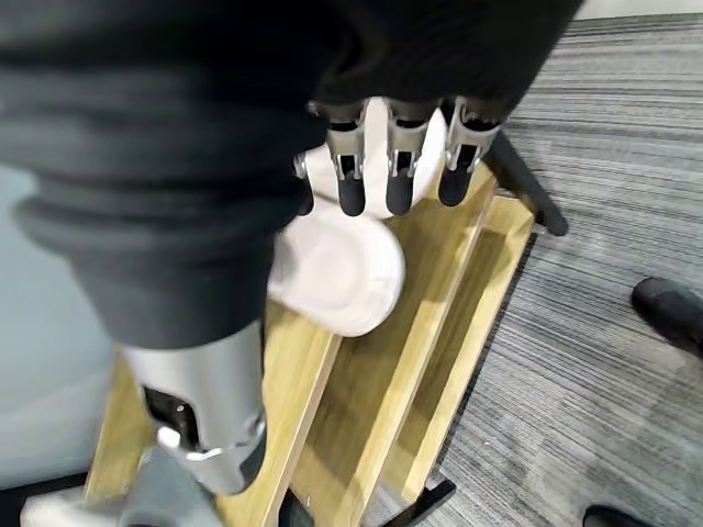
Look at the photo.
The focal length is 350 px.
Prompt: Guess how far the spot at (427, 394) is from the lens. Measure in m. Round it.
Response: 0.60 meters

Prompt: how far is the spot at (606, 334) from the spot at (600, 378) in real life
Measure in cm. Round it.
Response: 7 centimeters

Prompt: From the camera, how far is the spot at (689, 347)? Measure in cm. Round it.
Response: 46 centimeters

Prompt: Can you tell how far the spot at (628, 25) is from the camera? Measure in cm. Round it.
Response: 56 centimeters

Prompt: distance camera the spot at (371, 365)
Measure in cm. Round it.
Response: 46 centimeters

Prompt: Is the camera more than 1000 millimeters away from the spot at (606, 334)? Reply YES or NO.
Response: NO

